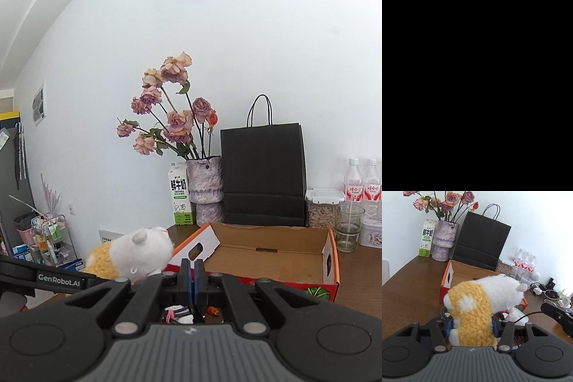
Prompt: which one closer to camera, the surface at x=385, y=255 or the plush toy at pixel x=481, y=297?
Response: plush toy at pixel x=481, y=297

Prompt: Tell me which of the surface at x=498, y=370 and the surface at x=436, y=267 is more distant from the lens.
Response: surface at x=436, y=267

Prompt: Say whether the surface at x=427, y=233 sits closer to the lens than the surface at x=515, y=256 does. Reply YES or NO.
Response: YES

